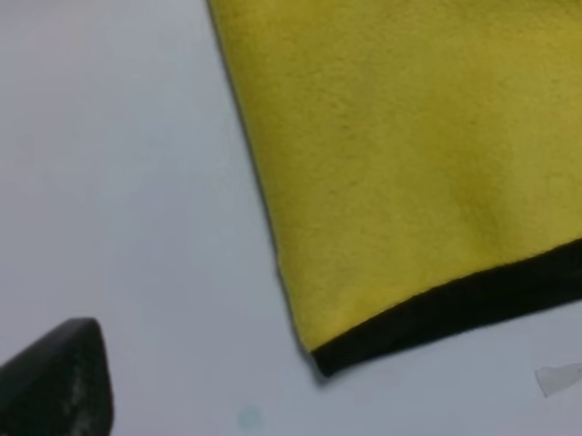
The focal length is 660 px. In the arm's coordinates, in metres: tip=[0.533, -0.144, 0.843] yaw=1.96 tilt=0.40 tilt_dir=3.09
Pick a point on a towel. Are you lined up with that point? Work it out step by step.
Towel: at (473, 85)
Where the gripper would land: (315, 267)
Error right in the picture: about 0.053 m
Error up in the picture: about 0.057 m
Picture right, in the arm's axes = (cos(yaw), sin(yaw)) = (cos(1.96), sin(1.96)) = (-0.379, 0.925)
Picture up, in the arm's axes = (-sin(yaw), cos(yaw)) = (-0.925, -0.379)
Move = error right * picture right + error up * picture up = 0.053 * (-0.379, 0.925) + 0.057 * (-0.925, -0.379) = (-0.073, 0.027) m
Goal = tip + move = (0.533, -0.144) + (-0.073, 0.027) = (0.460, -0.117) m
Distance to move = sqrt((-0.073)^2 + 0.027^2) = 0.078 m
Lined up (within 0.02 m)? 0.078 >= 0.02, so no
